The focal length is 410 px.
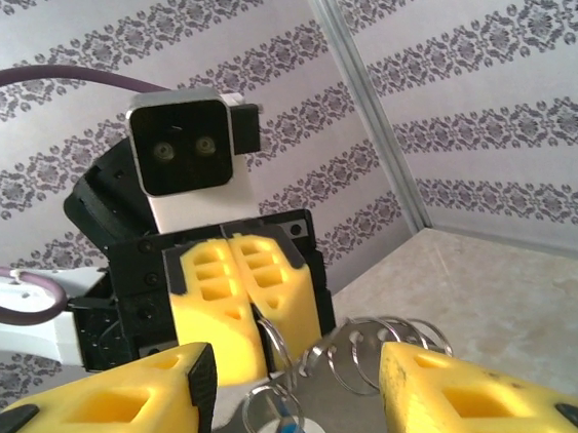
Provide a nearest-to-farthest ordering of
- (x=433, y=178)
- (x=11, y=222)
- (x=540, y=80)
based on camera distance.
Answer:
(x=540, y=80) → (x=11, y=222) → (x=433, y=178)

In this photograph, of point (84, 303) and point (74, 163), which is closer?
point (84, 303)

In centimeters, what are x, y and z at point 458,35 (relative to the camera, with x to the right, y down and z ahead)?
(25.7, -27.5, 60.0)

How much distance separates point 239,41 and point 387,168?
0.414m

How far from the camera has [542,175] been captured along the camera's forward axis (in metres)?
0.608

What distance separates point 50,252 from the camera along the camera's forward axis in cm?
69.4

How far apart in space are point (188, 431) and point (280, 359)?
0.051 m

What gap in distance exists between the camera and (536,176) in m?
0.619

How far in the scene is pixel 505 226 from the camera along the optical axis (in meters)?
0.734

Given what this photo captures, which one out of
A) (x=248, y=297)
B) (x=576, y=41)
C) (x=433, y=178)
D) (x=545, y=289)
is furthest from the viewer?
(x=433, y=178)

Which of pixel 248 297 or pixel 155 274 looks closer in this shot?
pixel 248 297

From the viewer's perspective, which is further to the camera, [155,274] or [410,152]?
[410,152]

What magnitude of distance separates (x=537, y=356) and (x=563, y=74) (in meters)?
0.354

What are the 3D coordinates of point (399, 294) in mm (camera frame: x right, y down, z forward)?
(200, 142, 727)

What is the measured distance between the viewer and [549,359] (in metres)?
0.469

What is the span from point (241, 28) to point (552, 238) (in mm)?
665

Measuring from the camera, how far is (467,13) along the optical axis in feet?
1.857

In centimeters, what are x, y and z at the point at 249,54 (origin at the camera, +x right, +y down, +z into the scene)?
(-7.5, -31.2, 77.4)

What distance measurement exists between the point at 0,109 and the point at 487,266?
837mm

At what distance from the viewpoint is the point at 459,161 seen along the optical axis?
74.7cm

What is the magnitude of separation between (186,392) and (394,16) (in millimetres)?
747

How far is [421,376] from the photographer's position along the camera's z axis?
72 mm

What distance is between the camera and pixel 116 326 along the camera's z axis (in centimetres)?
26.9
